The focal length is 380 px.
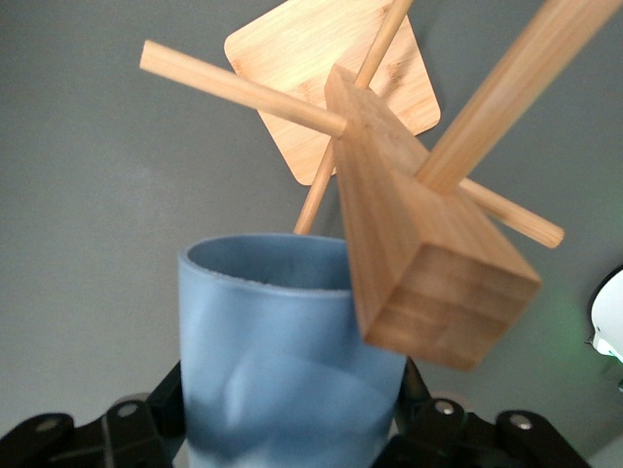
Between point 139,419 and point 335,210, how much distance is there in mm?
342

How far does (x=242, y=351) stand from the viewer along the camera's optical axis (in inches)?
3.87

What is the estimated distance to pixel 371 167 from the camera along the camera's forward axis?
11.2 cm

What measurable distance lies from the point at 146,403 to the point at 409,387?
0.08 metres

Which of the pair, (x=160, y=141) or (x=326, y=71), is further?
(x=160, y=141)

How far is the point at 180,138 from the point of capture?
389 mm

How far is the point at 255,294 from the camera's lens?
0.303 feet

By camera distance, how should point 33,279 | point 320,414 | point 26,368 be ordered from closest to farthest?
point 320,414 → point 33,279 → point 26,368

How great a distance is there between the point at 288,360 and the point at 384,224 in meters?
0.04

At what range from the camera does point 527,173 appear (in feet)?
1.34

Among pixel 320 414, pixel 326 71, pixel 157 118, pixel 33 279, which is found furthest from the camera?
pixel 33 279

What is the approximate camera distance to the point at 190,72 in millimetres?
134

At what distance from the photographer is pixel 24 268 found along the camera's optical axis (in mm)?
465

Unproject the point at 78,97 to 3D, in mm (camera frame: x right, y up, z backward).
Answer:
(-233, 136, -369)

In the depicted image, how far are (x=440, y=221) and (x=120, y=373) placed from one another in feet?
2.00

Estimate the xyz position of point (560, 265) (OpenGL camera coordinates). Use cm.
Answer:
(30.7, -3.8, -46.6)

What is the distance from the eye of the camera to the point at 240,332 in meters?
0.10

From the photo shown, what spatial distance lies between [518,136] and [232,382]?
398 millimetres

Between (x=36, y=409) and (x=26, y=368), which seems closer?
(x=26, y=368)

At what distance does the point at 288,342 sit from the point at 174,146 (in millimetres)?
350

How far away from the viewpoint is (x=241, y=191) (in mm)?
418

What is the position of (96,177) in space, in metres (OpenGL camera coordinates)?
(-0.238, 0.063, -0.408)

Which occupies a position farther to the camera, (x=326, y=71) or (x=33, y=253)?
(x=33, y=253)
